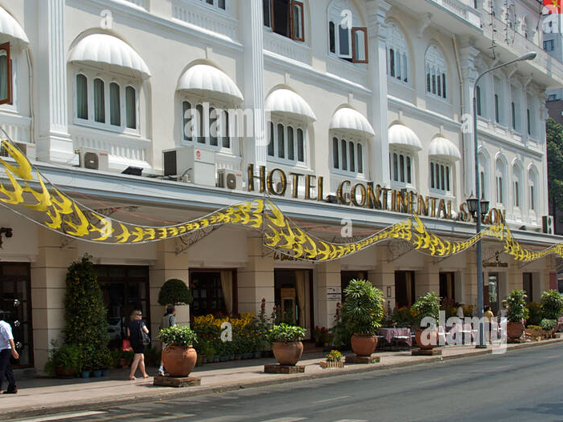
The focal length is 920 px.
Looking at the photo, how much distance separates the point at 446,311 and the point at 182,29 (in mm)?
19307

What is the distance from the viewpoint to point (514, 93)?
2110 inches

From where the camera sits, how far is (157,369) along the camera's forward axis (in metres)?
23.7

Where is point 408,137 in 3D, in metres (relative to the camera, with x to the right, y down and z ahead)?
(5.25, -3.08, 38.55)

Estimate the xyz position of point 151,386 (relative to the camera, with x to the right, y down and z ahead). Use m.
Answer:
(-2.85, 3.84, 20.26)

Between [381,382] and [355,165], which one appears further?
[355,165]

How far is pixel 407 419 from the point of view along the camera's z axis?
47.5 feet

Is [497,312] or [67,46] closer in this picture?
[67,46]

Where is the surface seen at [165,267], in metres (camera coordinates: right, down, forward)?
(-3.29, 1.61, 26.04)

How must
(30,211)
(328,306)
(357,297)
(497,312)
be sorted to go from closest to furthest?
(30,211) → (357,297) → (328,306) → (497,312)

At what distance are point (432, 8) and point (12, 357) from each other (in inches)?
1039

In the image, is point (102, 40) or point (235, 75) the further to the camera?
point (235, 75)

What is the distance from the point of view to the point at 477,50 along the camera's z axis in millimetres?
46230

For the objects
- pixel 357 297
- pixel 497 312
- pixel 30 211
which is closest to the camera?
pixel 30 211

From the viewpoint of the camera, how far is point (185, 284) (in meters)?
25.7

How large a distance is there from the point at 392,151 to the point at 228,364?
50.0 feet

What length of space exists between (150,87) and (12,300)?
279 inches

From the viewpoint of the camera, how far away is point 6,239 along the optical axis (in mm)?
21750

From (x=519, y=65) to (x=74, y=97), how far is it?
34398 millimetres

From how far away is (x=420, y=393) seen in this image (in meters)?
18.8

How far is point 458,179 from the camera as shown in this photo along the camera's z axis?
146 ft

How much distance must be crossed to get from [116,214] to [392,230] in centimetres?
1101

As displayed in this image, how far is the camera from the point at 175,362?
2048 centimetres
